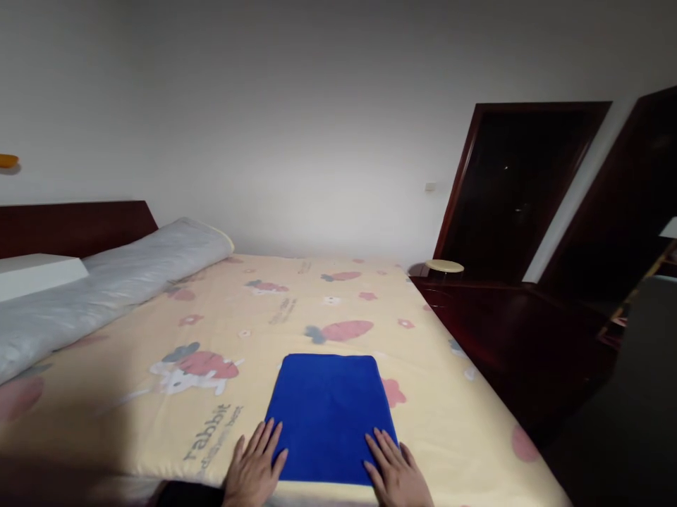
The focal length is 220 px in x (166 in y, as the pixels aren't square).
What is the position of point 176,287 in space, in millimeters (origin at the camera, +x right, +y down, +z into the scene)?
(-942, 264, 1205)

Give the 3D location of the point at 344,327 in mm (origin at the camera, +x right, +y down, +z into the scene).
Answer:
(23, 401, 906)

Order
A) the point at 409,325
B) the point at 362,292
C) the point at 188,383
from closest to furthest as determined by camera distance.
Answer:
the point at 188,383 → the point at 409,325 → the point at 362,292

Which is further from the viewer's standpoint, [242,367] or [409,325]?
[409,325]

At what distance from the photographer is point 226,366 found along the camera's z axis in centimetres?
68.2

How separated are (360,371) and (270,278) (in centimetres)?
86.7

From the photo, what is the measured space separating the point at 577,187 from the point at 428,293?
1.81 m

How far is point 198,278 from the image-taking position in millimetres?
1350

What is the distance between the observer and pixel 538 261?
266.2cm

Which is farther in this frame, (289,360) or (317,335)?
(317,335)

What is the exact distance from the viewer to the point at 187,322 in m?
0.90

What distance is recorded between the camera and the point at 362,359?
2.420 feet

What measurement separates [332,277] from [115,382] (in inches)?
41.63

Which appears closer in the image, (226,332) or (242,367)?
(242,367)

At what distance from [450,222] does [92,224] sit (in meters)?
2.72

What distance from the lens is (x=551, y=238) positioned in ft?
8.18

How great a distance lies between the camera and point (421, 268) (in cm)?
215.2

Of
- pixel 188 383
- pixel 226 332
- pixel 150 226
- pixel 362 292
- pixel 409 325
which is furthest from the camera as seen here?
pixel 150 226

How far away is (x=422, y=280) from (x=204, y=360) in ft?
7.55

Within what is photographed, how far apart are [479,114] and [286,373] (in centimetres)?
242.6

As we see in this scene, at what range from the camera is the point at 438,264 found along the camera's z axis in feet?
6.57

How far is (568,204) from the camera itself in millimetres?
2242

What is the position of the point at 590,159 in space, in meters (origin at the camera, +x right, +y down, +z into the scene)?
(2.041, -1.014, 1.945)
